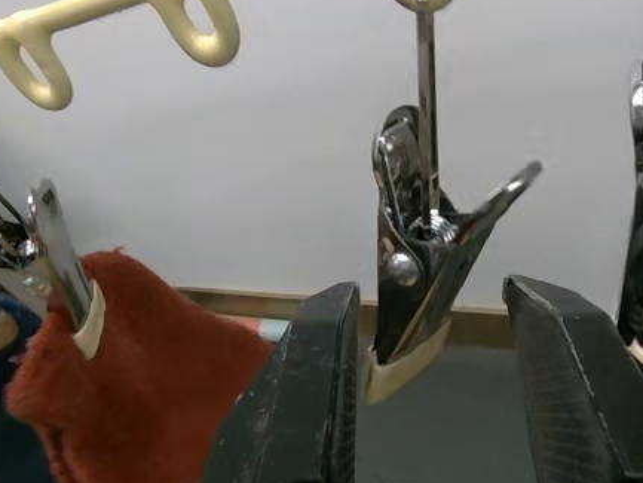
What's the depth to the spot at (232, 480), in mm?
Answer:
About 63 millimetres.
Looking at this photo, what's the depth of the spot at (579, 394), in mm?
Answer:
About 68 millimetres.
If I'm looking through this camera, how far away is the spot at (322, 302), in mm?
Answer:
About 90 millimetres.
